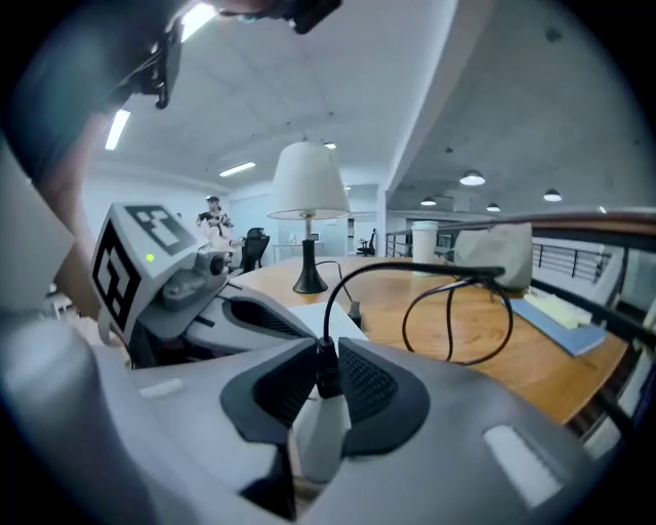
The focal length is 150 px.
Measured from the camera, the point at 279,213 is thirty-four centimetres away.
The range from the camera to the point at 263,208 is four hundred sixty-nine centimetres.
The camera is separated from the point at 243,229 by four hundred ninety-eight centimetres.
In camera coordinates, the point at 468,263 has a depth of thirty-nine centimetres.
The point at 446,203 lies at roughly four hundred fifty-four centimetres from the camera.
Between the point at 324,247 and the point at 359,329, the one that comes first in depth is the point at 359,329.
